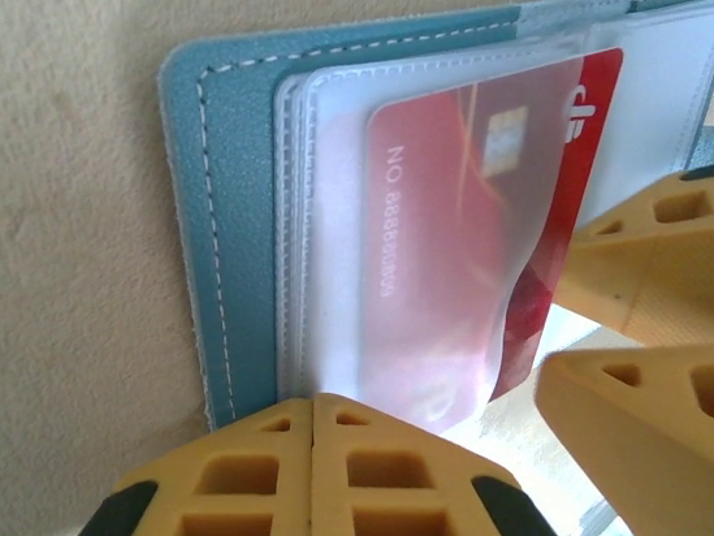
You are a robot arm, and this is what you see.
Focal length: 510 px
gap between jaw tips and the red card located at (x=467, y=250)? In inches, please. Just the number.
1.7
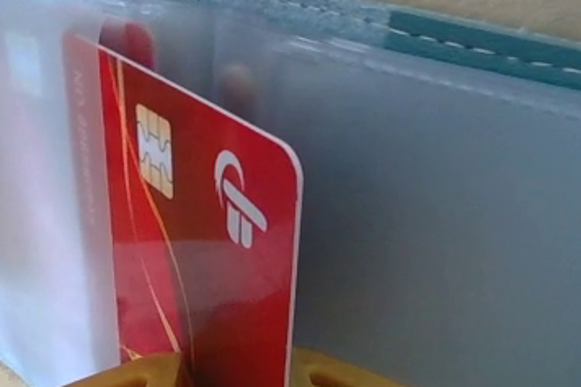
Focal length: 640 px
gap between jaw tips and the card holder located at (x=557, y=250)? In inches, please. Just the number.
1.9
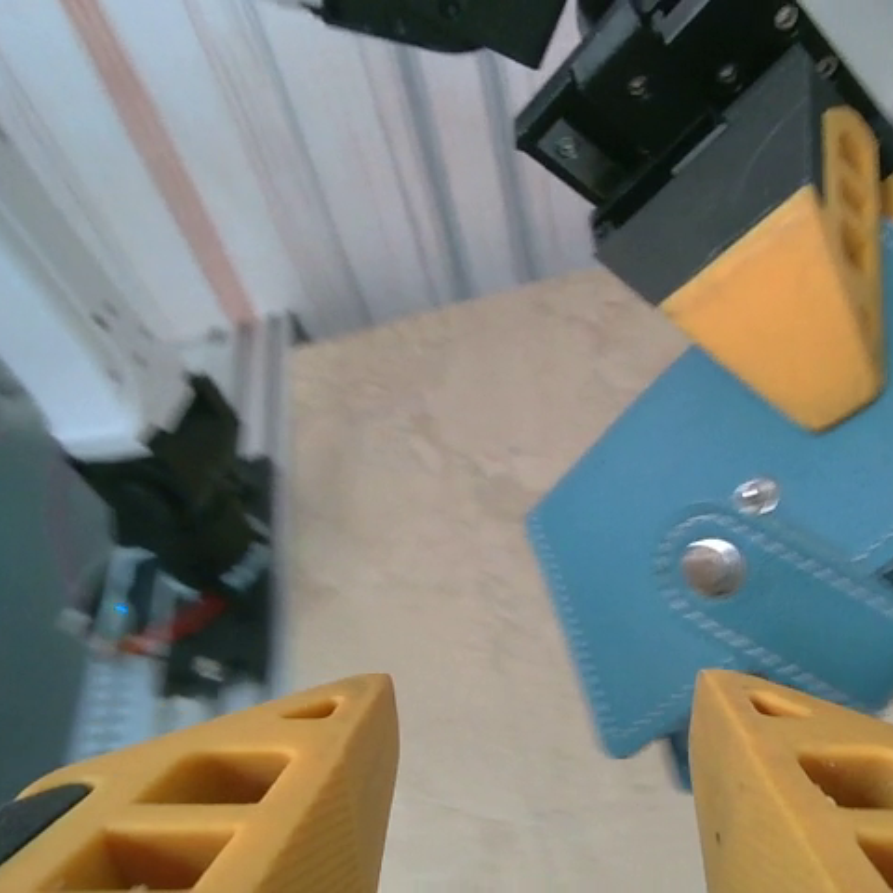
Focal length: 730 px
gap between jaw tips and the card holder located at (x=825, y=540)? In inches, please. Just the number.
2.2
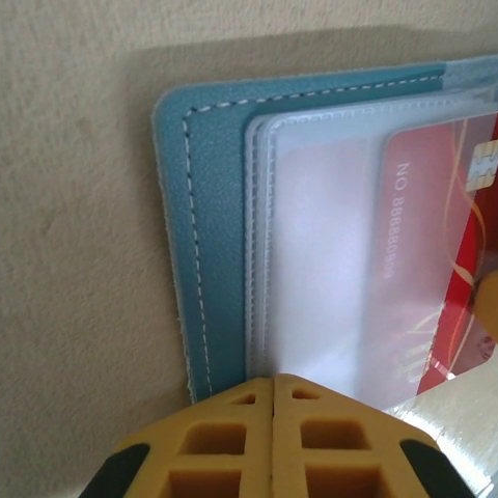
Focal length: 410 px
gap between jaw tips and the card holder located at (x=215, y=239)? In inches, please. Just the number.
1.8
